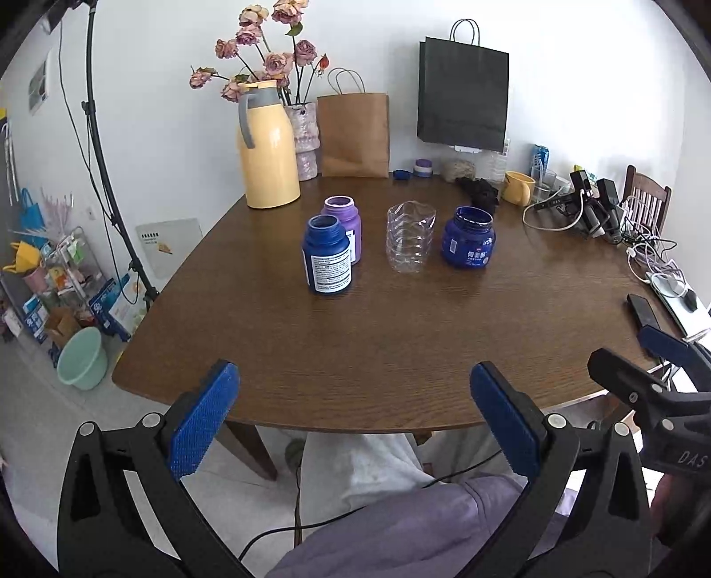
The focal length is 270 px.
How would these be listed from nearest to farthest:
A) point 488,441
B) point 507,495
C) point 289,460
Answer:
point 507,495, point 488,441, point 289,460

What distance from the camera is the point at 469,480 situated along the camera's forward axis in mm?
236

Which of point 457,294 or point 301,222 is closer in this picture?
point 457,294

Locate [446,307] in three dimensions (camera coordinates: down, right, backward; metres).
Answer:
(0.031, 0.125, -0.353)

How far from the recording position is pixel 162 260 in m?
1.12

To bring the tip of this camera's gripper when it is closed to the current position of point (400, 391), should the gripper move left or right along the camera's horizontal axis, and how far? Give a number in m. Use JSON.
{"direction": "right", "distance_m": 0.048}

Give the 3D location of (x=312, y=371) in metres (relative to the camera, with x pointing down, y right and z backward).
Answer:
(0.094, -0.043, -0.282)

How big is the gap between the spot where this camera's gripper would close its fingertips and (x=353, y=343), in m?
0.18

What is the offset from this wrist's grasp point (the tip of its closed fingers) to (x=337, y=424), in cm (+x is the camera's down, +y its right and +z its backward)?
(9.8, -1.4, -10.4)

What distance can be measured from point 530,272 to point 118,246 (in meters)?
1.73

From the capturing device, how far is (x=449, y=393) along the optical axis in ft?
0.83

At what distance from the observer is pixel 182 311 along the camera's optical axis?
352mm

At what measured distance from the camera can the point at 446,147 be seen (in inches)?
30.30

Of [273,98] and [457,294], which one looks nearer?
[457,294]

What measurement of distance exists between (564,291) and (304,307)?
427 mm

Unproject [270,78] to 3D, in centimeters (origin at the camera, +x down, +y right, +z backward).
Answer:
(-49.6, -19.9, -50.2)

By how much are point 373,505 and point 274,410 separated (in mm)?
154

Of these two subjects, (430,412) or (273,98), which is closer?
(430,412)

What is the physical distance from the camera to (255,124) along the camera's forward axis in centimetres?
49.0

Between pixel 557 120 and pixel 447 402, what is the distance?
1010 mm

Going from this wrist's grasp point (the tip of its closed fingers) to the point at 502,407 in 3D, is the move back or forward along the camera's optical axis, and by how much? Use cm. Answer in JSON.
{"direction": "back", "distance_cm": 5.4}

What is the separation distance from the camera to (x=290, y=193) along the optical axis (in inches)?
24.73

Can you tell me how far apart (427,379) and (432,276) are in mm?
180

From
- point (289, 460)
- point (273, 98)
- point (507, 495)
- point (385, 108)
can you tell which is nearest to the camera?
point (507, 495)

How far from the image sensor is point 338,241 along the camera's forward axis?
33.4 centimetres

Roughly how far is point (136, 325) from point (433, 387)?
5.079 feet

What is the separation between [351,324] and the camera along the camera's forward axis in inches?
13.18
